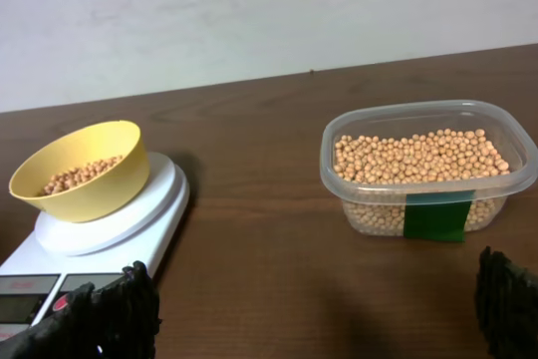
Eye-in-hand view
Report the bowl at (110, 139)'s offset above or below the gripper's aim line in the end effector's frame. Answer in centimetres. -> 4 centimetres down.
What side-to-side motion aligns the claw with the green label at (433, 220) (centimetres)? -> 10 centimetres to the right.
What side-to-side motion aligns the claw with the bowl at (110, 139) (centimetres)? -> 22 centimetres to the left.
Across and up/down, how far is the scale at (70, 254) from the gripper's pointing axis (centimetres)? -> 22 centimetres to the left; 11 centimetres down.
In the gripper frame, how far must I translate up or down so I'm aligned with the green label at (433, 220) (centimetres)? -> 6 centimetres down.
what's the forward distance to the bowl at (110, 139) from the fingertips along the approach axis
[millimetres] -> 262 millimetres.
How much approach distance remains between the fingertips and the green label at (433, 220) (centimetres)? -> 14 centimetres.
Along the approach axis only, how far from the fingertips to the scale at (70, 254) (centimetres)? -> 16 centimetres.
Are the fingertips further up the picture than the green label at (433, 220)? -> No.
